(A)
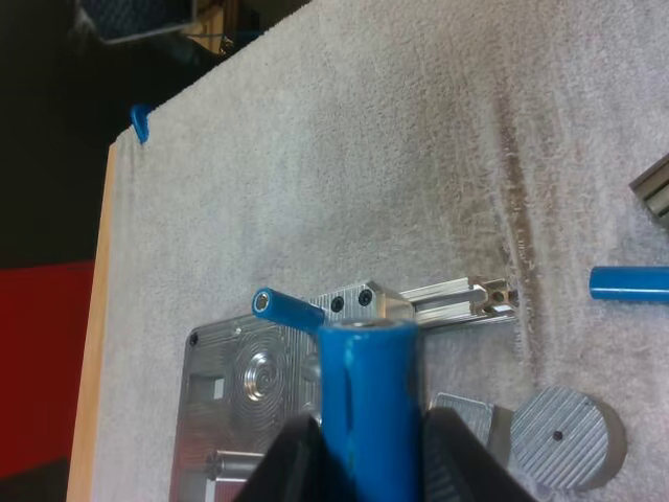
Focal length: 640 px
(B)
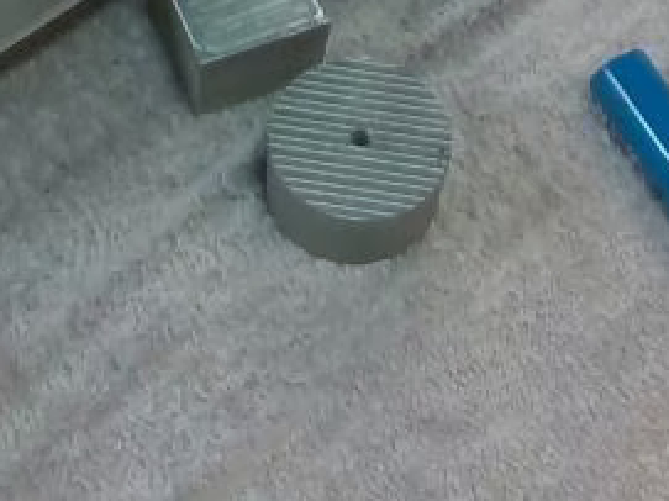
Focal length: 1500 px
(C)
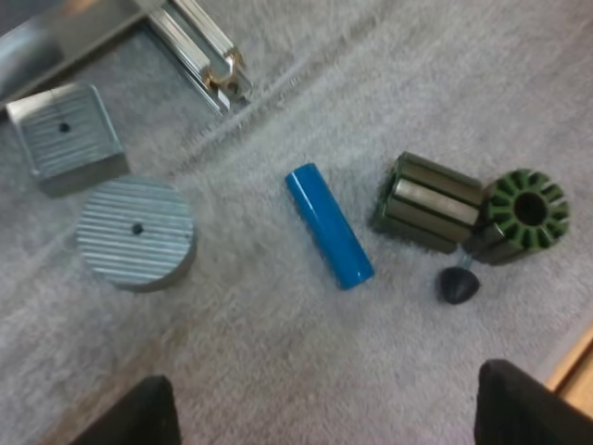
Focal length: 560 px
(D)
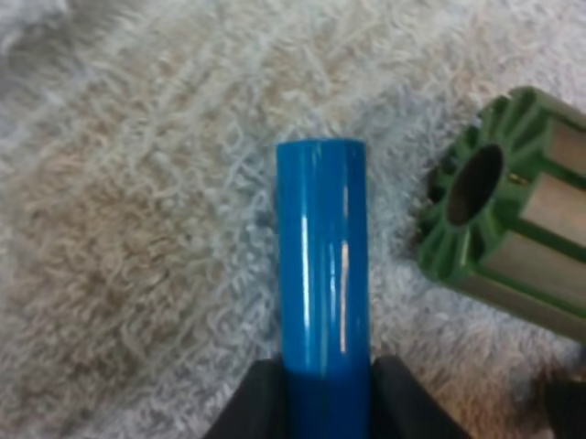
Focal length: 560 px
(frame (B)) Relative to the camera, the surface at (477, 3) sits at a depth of 45 centimeters.
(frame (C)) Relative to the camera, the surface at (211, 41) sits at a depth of 28 centimeters.
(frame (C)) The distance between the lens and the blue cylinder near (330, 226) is 28 centimeters.
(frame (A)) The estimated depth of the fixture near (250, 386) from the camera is 42 centimeters.
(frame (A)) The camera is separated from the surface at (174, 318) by 60 centimeters.
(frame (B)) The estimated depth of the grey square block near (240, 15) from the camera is 41 centimeters.
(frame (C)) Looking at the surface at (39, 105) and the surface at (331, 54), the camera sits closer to the surface at (39, 105).
